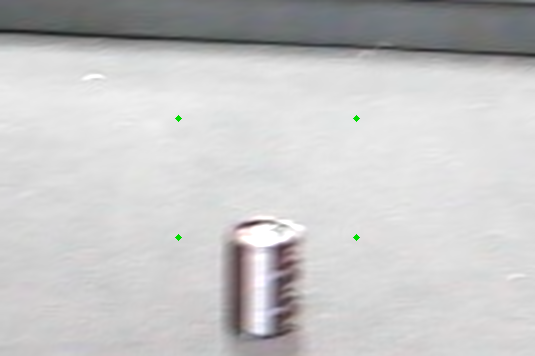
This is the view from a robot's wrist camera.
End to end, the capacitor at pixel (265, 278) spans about 5cm.
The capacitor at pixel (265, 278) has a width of 3cm.
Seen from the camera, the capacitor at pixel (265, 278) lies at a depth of 47cm.
